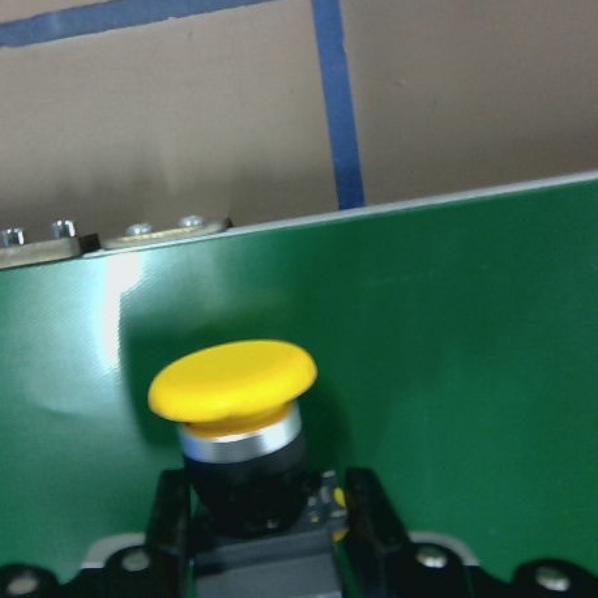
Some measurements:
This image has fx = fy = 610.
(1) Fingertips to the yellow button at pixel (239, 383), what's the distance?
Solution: about 4.4 cm
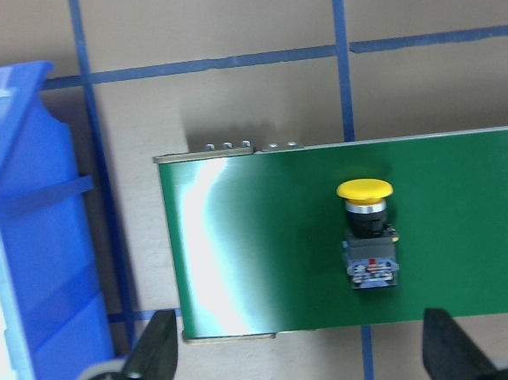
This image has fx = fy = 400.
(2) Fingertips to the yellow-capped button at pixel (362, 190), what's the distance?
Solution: about 15.6 cm
